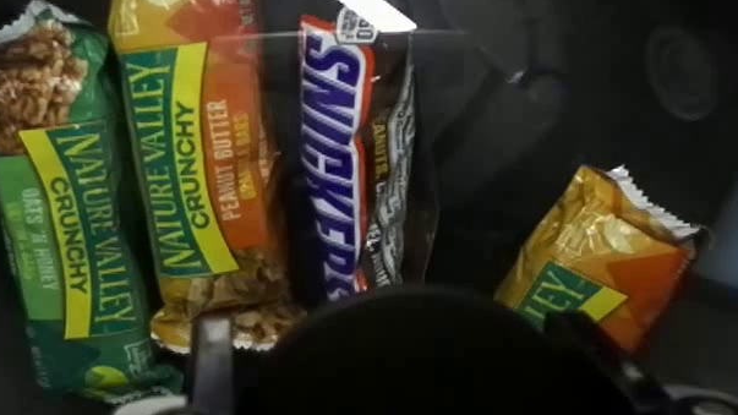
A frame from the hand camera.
Prompt: please estimate depth for the point at (464, 277)
Tell me briefly.
Response: Depth: 29.1 cm.

Prompt: So how far is the point at (529, 31) from the green granola bar seen at (66, 224)? Tell me briefly.
Response: Roughly 14.5 cm.

Prompt: How far into the scene is the orange granola bar seen at (197, 151), counting from the camera? Tell me briefly.
Response: Maybe 24.6 cm.

Prompt: What's the distance to the green granola bar seen at (66, 224) from the camera position? Tell me briefly.
Response: 25.3 cm, roughly.

Prompt: How far is the orange granola bar seen at (197, 151) away from the chocolate bar seen at (339, 163)? Tell me briefly.
Response: approx 3.9 cm

Prompt: How do the point at (362, 26) and the point at (523, 181) compare, which is closer to the camera? Answer in a sentence.
Response: The point at (362, 26) is nearer the lens.

Prompt: Tell me the distance from the viewpoint to the chocolate bar seen at (339, 163). Answer in a sentence.
Response: That's 24.7 cm.

Prompt: Estimate how far from the lens the point at (75, 26) is. Tell me briefly.
Response: Somewhere near 24.7 cm.

